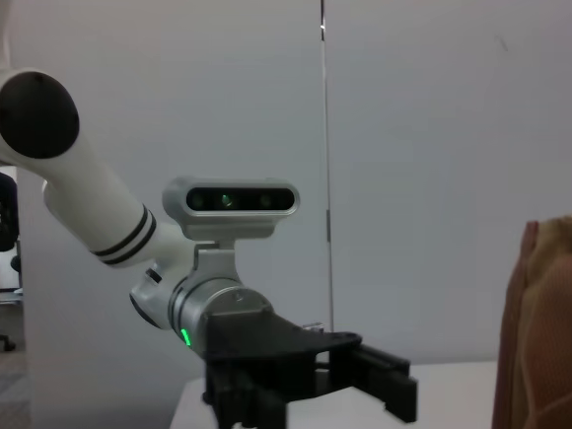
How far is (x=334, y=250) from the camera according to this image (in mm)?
817

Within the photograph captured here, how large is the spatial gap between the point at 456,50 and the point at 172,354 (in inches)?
22.05

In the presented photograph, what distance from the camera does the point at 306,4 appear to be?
792 millimetres

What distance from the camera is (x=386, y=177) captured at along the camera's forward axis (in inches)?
31.92

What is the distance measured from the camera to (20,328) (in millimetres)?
3621

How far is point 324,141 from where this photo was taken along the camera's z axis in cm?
80.5

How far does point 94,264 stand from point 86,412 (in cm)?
20.2

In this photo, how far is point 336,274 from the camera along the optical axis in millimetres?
820

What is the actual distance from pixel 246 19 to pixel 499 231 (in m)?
0.446

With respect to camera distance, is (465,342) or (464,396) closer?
(464,396)

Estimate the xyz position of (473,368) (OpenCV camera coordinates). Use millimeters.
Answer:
(255, 209, 815)

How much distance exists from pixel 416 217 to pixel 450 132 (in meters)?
0.123

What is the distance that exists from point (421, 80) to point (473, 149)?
0.117 metres

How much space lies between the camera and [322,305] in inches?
32.40

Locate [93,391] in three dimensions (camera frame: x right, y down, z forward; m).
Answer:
(-0.260, 0.239, 0.819)

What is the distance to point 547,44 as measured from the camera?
2.623ft

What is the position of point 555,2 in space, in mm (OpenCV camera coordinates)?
(359, -282, 795)

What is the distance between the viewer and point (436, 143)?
809 millimetres

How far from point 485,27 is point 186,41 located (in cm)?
39.7
